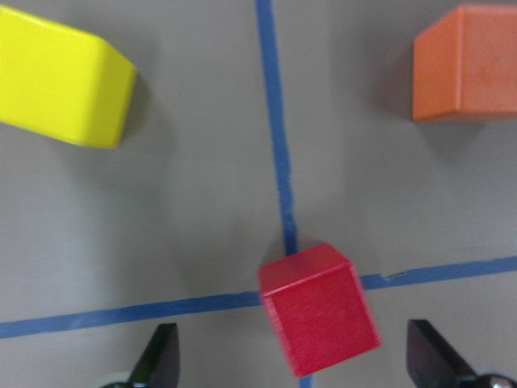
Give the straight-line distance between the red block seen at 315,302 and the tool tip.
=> ~44 millimeters
